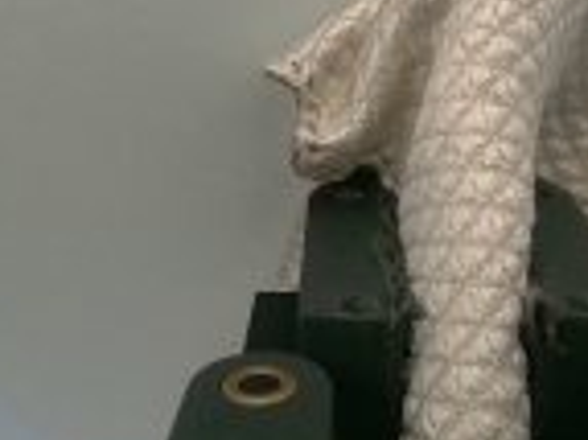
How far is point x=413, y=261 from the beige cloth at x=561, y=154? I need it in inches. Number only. 1.3
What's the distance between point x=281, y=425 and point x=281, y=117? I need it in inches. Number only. 2.1
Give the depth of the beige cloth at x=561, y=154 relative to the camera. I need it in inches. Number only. 4.2
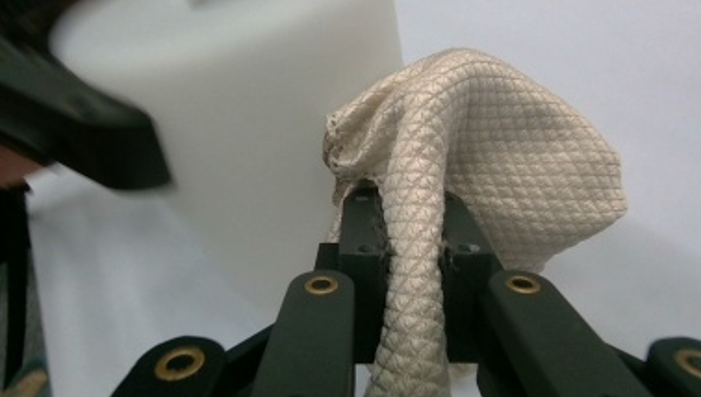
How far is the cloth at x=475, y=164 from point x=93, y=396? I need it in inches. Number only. 7.2
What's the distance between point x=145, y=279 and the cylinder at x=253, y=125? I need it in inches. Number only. 5.6
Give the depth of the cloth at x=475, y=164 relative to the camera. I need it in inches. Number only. 4.0
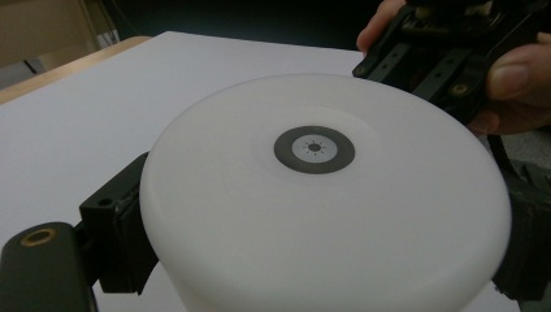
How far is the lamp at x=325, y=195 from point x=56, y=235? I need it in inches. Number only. 2.5
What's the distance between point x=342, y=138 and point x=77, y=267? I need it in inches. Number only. 2.6
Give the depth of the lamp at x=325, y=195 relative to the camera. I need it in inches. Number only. 2.4
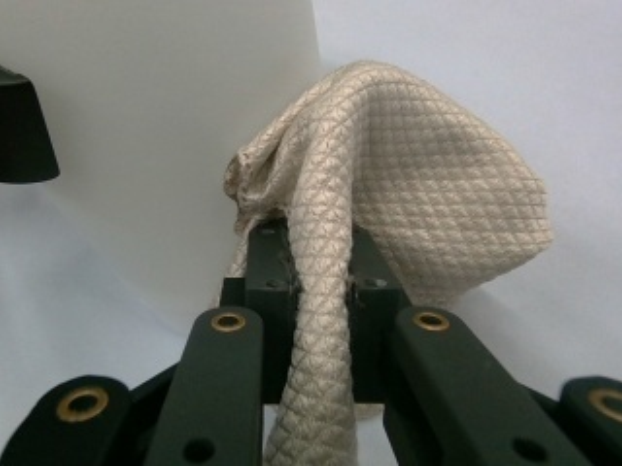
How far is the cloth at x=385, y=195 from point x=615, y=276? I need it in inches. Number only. 3.6
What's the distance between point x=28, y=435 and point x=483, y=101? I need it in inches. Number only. 8.2
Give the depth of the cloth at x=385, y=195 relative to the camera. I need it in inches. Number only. 4.0
